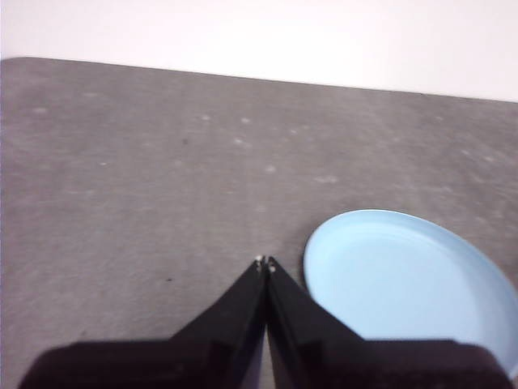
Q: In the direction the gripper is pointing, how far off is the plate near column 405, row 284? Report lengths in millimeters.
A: 199 millimeters
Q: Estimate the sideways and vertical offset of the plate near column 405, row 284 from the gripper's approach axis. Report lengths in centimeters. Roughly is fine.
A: right 14 centimeters, then down 14 centimeters
